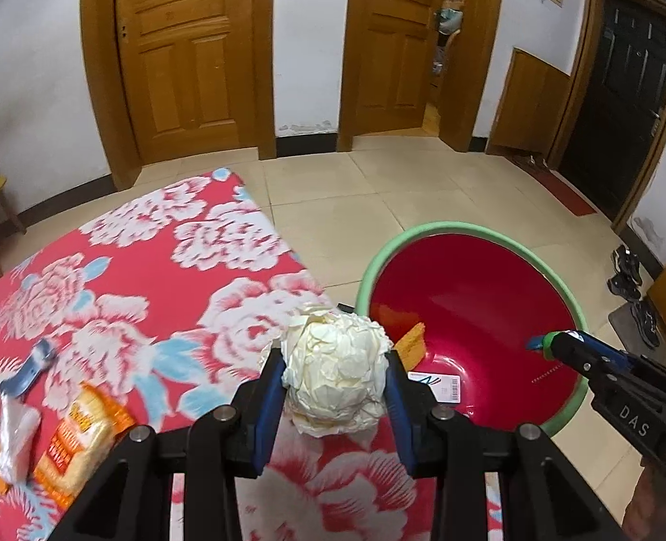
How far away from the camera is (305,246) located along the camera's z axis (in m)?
1.077

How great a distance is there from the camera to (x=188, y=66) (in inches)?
47.75

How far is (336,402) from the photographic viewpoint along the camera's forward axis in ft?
0.294

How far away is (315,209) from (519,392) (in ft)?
3.526

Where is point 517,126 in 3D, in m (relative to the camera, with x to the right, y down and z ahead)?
(1.394, -1.113, 1.724)

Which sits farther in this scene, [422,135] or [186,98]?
[422,135]

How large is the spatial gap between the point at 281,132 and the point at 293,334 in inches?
62.87

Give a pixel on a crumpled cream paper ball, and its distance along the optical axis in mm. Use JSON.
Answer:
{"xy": [334, 372], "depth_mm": 92}

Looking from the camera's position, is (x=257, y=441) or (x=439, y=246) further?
(x=439, y=246)

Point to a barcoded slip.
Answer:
(440,387)

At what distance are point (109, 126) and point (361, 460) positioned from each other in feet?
5.941

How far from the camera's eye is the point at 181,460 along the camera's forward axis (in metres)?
0.059

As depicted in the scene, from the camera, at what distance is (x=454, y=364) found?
44.2cm

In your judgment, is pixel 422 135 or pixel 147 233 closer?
pixel 147 233

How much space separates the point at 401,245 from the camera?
295 mm

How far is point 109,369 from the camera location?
16.1 cm

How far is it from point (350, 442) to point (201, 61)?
181.0 cm

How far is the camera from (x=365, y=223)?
1.188 m

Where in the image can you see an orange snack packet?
(77, 440)

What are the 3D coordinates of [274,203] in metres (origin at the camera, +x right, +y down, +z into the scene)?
(-0.258, -0.295, 1.258)
